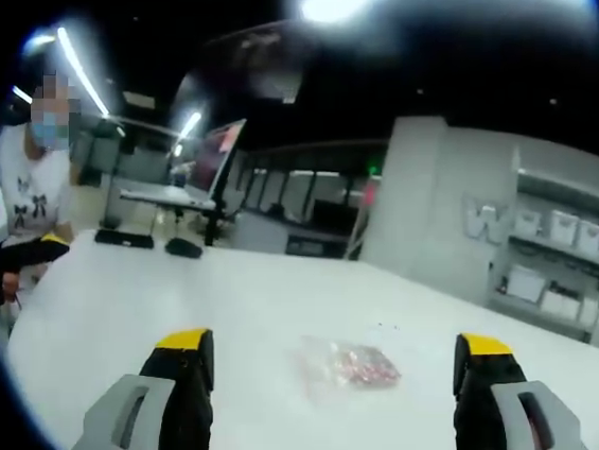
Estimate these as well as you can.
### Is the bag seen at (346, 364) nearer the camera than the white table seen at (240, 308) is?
yes

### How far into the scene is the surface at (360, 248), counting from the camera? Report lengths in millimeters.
around 3071 millimeters

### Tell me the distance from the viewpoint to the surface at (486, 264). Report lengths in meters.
around 1.921 meters

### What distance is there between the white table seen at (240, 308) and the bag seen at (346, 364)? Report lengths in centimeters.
around 18.9 centimeters

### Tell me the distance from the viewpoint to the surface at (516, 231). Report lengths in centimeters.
around 136.2 centimeters

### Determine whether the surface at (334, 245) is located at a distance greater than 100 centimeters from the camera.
yes

